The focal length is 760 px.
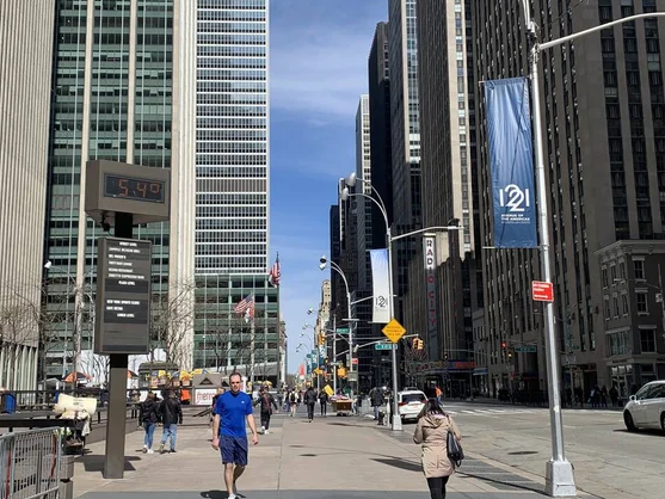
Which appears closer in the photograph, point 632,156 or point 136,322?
point 136,322

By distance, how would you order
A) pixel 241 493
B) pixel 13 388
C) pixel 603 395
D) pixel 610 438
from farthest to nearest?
pixel 13 388 → pixel 603 395 → pixel 610 438 → pixel 241 493

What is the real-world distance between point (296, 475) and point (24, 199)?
72.4 metres

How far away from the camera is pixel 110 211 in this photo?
15049 mm

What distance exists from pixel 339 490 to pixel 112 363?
212 inches

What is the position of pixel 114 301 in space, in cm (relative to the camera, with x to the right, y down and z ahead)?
(-424, 101, 1489)

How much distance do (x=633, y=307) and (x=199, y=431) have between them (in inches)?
1766

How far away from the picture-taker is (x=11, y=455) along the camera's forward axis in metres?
9.22

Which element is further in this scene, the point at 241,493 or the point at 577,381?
the point at 577,381

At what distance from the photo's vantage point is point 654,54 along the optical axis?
7386 cm

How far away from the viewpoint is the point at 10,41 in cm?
7246

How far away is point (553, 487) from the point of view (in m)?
11.7

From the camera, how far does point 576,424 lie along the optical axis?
3125cm

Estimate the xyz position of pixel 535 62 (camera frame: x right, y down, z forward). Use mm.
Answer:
(3721, -3425, 13965)

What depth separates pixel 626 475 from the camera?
47.1 ft

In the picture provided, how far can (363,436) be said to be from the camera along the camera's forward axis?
84.5 ft

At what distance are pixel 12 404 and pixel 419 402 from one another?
18.0 meters

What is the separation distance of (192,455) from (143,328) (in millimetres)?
5548

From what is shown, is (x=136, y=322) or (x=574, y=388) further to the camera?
(x=574, y=388)

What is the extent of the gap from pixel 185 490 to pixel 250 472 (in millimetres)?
2722

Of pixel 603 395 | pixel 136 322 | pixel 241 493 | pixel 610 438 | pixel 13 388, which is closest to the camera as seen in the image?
pixel 241 493

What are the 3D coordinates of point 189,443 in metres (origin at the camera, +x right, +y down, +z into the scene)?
(-4.47, 6.06, 23.96)

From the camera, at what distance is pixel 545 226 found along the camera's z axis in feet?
44.5
